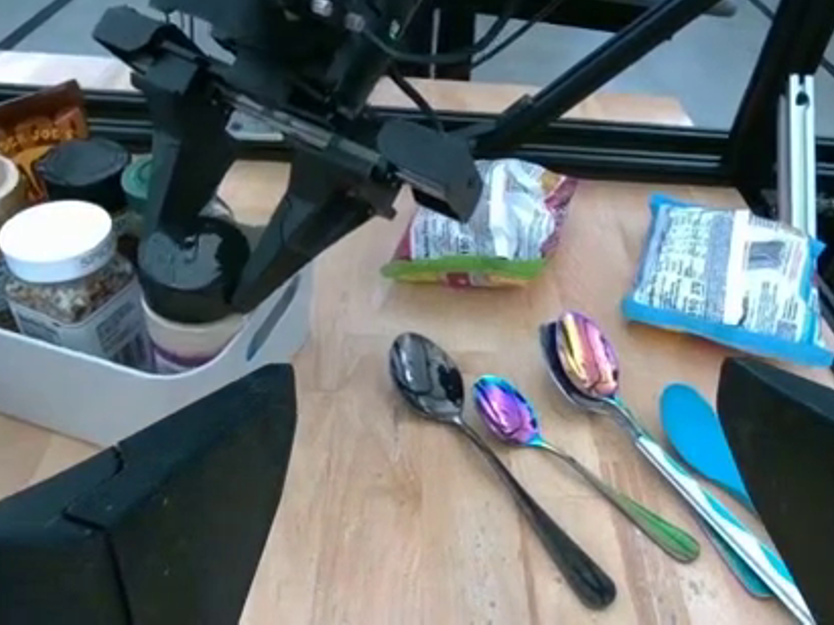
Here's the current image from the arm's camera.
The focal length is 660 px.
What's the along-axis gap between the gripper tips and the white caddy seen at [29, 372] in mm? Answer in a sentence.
Along where the gripper points, the separation between its tips and the white caddy seen at [29, 372] is 163 mm.

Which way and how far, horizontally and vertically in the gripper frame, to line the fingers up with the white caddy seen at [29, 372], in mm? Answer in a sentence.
The gripper should go 197 mm to the left and 90 mm down.

